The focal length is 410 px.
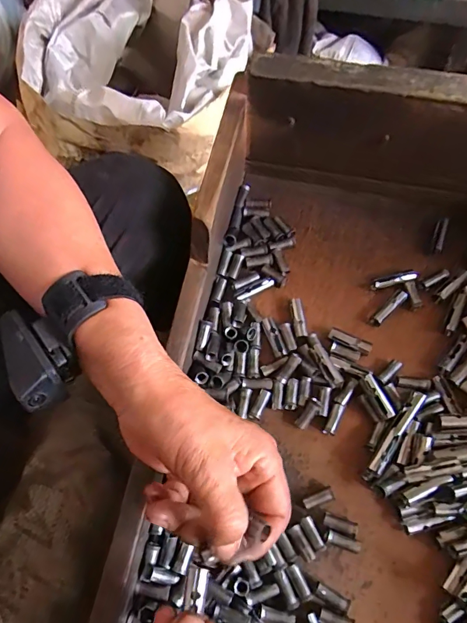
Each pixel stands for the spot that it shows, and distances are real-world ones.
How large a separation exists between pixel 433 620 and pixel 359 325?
228 millimetres

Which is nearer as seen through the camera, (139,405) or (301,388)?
(139,405)

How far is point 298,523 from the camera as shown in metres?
0.293

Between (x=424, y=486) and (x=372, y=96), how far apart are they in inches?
11.84

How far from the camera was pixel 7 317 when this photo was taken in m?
0.274

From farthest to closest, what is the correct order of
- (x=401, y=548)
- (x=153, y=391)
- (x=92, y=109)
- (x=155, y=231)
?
(x=92, y=109), (x=155, y=231), (x=401, y=548), (x=153, y=391)

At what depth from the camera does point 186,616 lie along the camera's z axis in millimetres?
188

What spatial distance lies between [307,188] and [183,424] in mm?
326

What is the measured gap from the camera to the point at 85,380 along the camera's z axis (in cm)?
34.7

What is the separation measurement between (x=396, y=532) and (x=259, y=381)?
155mm

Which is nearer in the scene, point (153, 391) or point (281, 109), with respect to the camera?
point (153, 391)

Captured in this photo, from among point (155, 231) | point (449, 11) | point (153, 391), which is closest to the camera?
point (153, 391)

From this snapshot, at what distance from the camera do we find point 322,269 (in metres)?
0.419

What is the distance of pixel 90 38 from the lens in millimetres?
734

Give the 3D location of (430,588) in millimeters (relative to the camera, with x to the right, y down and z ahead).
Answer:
(142, 201, 282)

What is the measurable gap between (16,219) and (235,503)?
0.749 ft

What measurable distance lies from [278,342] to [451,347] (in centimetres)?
14.7

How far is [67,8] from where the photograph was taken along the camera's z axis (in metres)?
0.754

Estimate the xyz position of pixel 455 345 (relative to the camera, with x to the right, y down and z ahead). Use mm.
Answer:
(189, 32, 363)

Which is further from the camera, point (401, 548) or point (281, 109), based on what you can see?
point (281, 109)

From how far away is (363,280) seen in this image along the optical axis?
1.314 ft

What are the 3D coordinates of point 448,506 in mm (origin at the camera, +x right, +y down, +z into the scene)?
(154, 142, 289)

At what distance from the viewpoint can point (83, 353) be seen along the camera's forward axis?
0.254 meters
